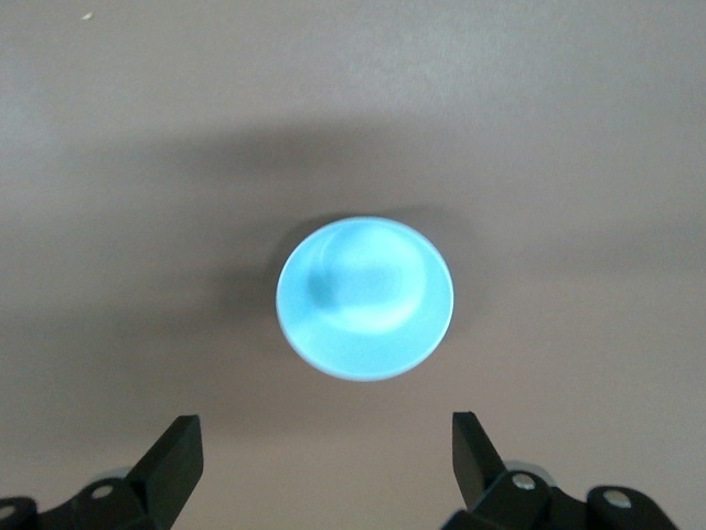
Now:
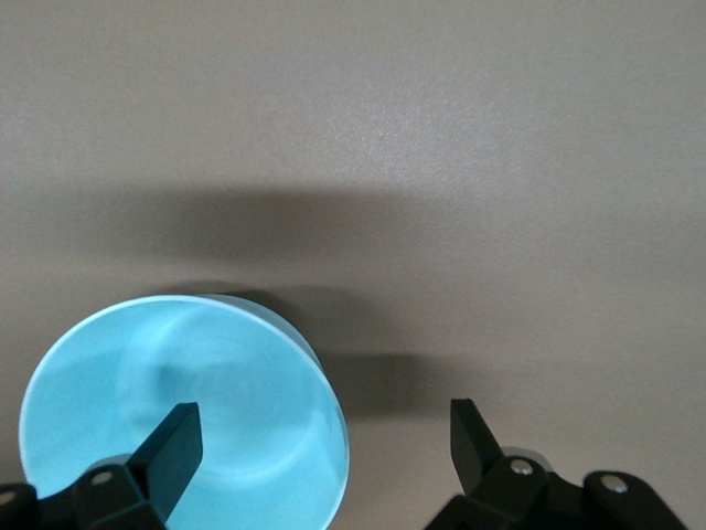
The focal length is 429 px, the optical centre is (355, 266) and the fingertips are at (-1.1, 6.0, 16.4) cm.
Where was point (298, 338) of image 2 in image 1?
[411, 236]
